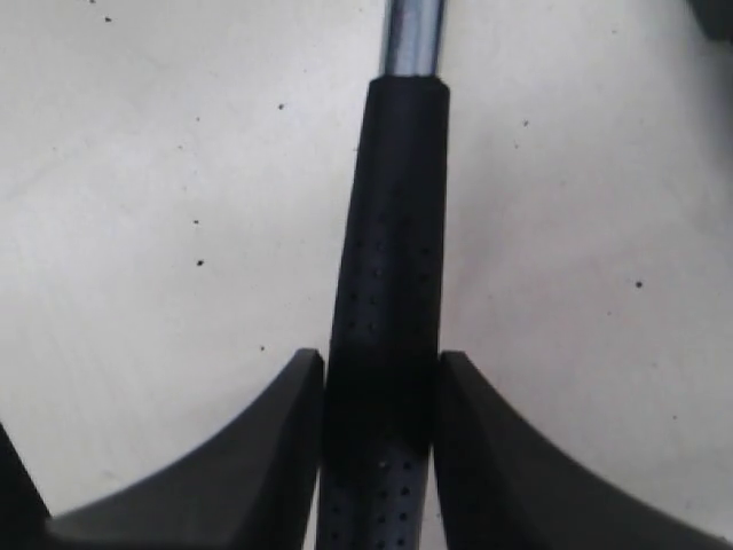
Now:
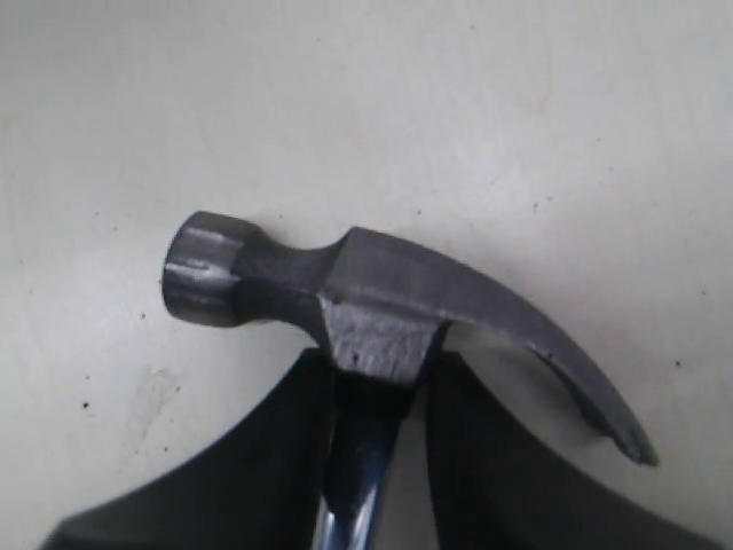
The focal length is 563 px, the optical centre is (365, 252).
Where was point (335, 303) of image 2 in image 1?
out of view
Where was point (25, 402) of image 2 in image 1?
out of view
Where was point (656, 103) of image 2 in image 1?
out of view
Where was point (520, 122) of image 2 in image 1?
out of view
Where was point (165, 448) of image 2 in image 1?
out of view
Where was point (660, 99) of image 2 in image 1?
out of view
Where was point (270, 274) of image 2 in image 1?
out of view
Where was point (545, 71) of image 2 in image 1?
out of view
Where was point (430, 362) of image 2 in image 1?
on the gripper
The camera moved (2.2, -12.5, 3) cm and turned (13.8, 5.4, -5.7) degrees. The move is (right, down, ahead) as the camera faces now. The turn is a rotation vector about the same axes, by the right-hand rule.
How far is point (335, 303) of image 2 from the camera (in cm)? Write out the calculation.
Match in image 1: out of view, so can't triangulate
Depth ≈ 10.6 cm
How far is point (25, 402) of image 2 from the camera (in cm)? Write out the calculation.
Match in image 1: out of view, so can't triangulate
Depth ≈ 13.1 cm
